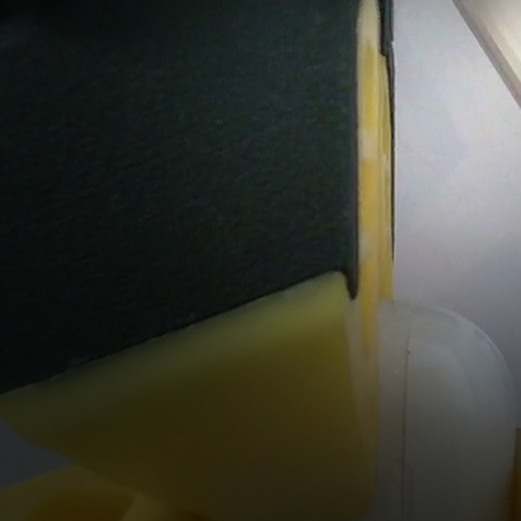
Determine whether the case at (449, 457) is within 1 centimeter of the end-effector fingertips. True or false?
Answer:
false
